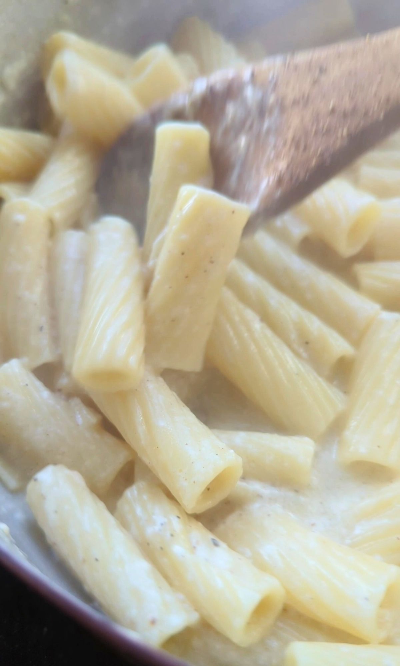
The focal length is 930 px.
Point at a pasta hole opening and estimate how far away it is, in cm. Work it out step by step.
Location: (218, 488)
Endpoints: (194, 512), (238, 465)
Span in the image = sqrt((238 - 194)**2 + (512 - 465)**2) = 64 px
Physical span ~ 1.5 cm
Distance = focal length * physical span / span in the image = 930 * 1.5 / 64 = 21.8 cm
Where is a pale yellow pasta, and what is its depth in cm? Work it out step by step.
Location: (191, 275)
Endpoints: (166, 366), (214, 191)
Span in the image = sqrt((214 - 166)**2 + (366 - 191)**2) = 181 px
Physical span ~ 4.4 cm
Distance = focal length * physical span / span in the image = 930 * 4.4 / 181 = 22.6 cm
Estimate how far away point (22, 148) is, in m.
0.27
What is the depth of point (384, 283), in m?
0.26
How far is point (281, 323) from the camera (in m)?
0.25
